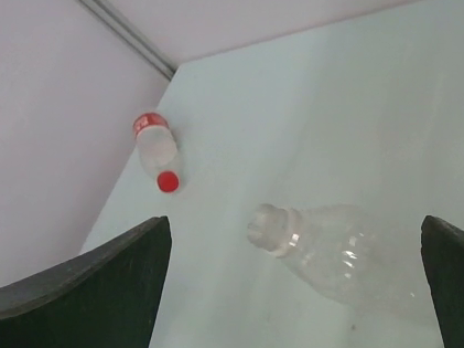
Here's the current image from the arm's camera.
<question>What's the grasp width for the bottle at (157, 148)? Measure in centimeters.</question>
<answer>6.3</answer>
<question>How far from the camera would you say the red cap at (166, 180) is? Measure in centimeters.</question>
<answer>66.3</answer>
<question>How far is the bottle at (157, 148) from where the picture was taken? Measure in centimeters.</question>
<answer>73.6</answer>
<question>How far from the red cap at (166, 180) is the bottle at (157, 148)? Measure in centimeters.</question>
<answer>9.9</answer>
